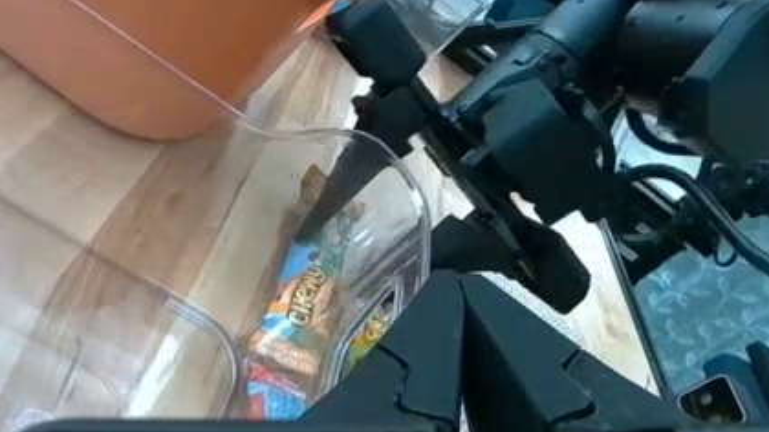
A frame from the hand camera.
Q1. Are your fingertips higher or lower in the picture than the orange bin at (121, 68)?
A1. lower

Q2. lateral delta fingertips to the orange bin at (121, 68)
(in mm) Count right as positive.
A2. -135

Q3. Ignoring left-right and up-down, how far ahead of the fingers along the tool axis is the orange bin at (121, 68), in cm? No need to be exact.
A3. 16

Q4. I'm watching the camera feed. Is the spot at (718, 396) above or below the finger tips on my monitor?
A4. below

